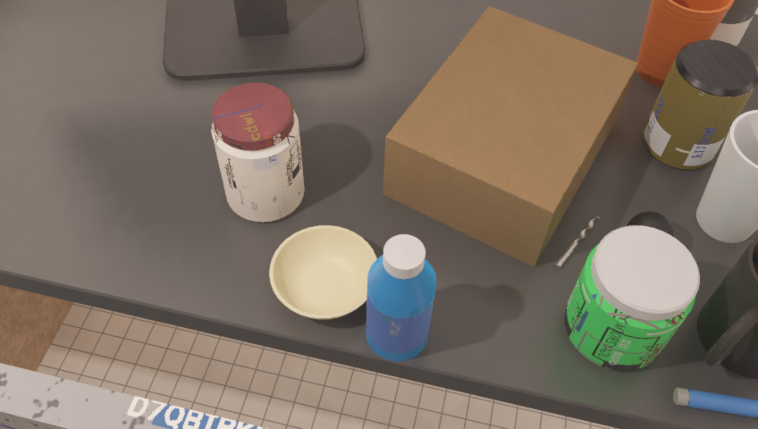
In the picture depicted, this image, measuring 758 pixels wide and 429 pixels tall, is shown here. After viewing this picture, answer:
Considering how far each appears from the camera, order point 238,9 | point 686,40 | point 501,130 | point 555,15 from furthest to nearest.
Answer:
point 555,15, point 238,9, point 686,40, point 501,130

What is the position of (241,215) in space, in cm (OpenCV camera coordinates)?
(-12.7, 0.1, 70.2)

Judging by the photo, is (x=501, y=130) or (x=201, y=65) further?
(x=201, y=65)

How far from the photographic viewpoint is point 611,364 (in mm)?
616

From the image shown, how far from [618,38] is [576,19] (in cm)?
5.4

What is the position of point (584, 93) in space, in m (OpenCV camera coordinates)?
(0.189, -0.111, 0.699)

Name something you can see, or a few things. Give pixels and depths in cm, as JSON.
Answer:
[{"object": "mug", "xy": [727, 311], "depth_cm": 60.1}, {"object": "box", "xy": [506, 132], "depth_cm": 66.8}]

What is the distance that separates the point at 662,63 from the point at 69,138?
24.22 inches

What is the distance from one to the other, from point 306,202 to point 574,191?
25.3cm

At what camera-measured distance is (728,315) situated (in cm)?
60.0

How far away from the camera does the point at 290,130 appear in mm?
638

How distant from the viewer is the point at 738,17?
2.699 feet

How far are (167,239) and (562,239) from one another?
1.192 ft

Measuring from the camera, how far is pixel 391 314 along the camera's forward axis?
0.566 metres

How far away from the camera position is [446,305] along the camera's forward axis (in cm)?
66.1

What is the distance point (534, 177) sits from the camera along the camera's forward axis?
639mm

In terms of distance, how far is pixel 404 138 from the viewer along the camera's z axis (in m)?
0.661

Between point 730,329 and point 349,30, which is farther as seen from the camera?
point 349,30
